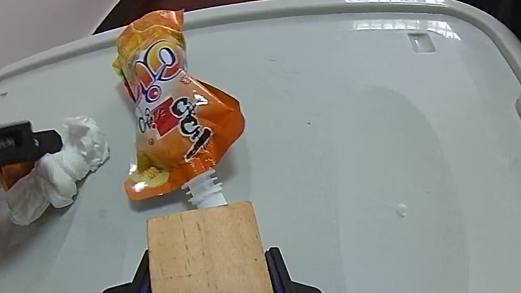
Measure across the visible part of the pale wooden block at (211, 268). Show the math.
Actual size ≈ 3.4 cm
Opposite edges: (149, 279), (266, 260)
Size in the image = √((266 - 149)² + (279 - 260)²) = 119 px
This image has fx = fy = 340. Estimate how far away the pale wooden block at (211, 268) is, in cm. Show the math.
Depth = focal length × actual size / size in the image = 340 × 3.4 / 119 = 9.7 cm
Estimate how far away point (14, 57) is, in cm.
73.6
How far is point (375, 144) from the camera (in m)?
0.182
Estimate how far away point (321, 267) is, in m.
0.153
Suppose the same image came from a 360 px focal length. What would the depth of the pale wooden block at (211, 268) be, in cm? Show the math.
Depth = focal length × actual size / size in the image = 360 × 3.4 / 119 = 10.3 cm
